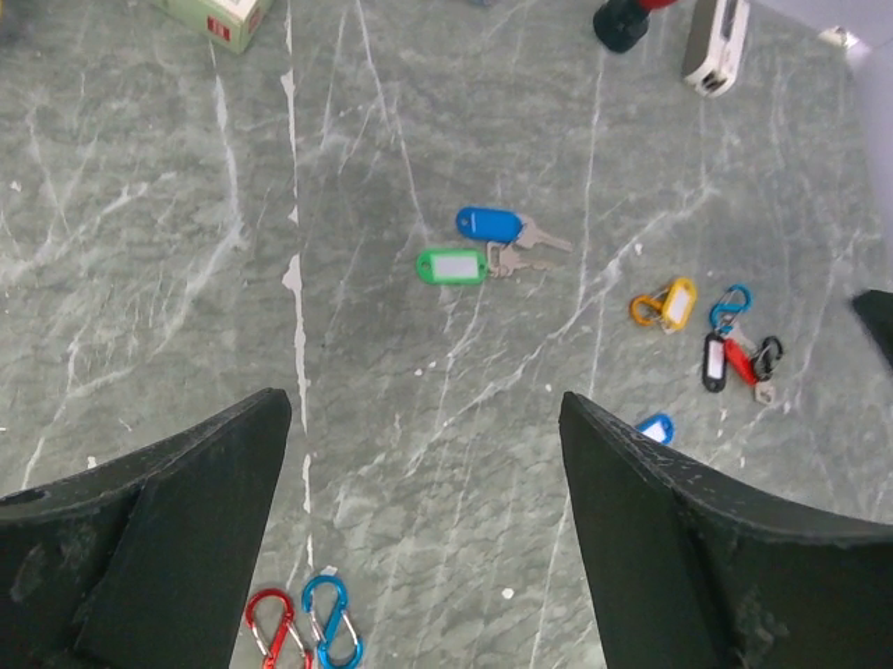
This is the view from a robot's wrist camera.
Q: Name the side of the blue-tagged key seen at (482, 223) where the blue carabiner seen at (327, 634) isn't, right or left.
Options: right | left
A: right
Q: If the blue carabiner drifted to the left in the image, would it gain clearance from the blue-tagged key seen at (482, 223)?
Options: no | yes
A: yes
